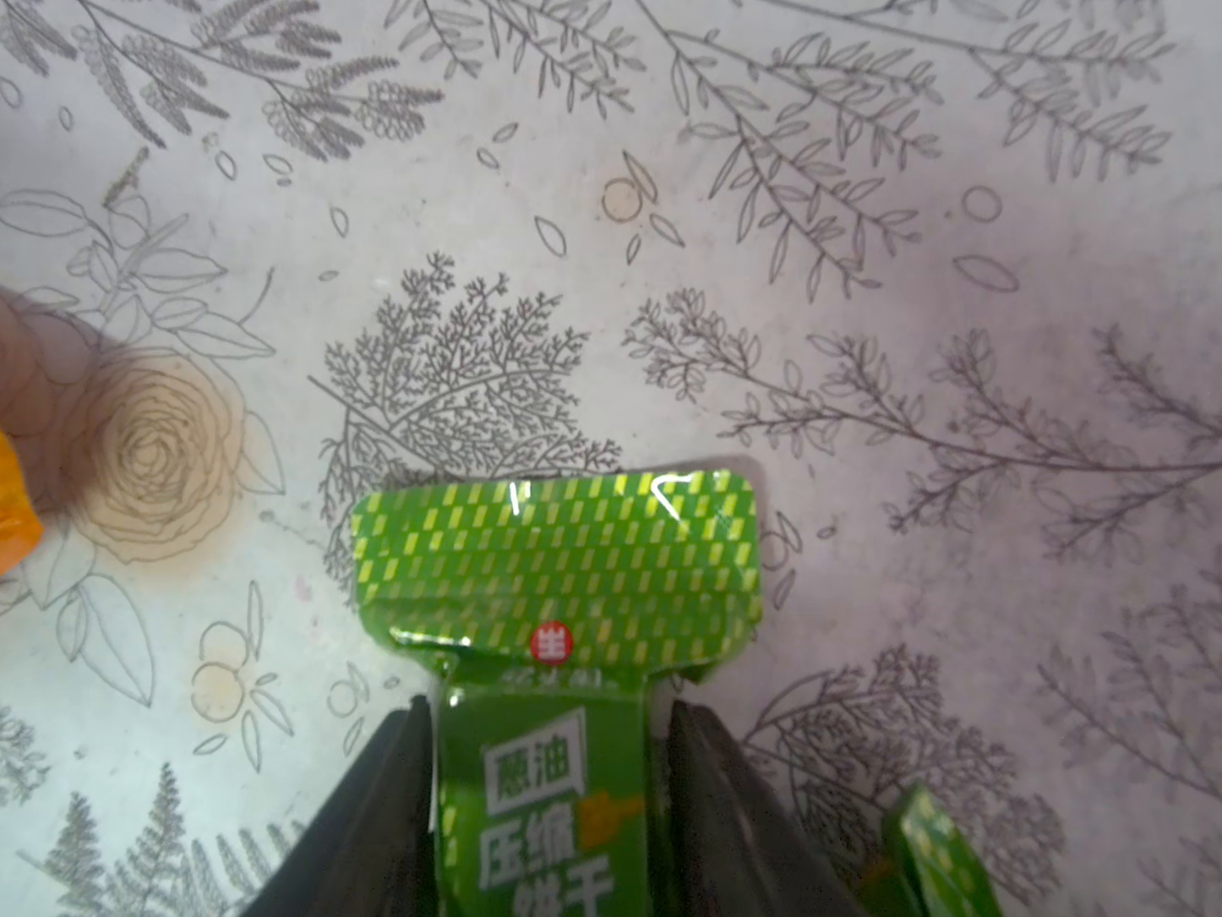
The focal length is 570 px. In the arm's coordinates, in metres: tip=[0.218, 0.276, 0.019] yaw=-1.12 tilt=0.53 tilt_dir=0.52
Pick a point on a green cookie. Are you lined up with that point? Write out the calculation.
Green cookie: at (557, 557)
Spot straight below the gripper: (547, 748)
Error right in the picture ≈ 0.001 m
Error up in the picture ≈ 0.030 m
Picture right, in the arm's axes = (cos(yaw), sin(yaw)) = (cos(-1.12), sin(-1.12)) = (0.436, -0.900)
Picture up, in the arm's axes = (-sin(yaw), cos(yaw)) = (0.900, 0.436)
Move = error right × picture right + error up × picture up = 0.001 × (0.436, -0.900) + 0.030 × (0.900, 0.436) = (0.027, 0.012) m
Goal = tip + move = (0.218, 0.276) + (0.027, 0.012) = (0.245, 0.288) m
Distance to move = √(0.027² + 0.012²) = 0.030 m
Lined up (within 0.02 m)? 0.030 ≥ 0.02, so no
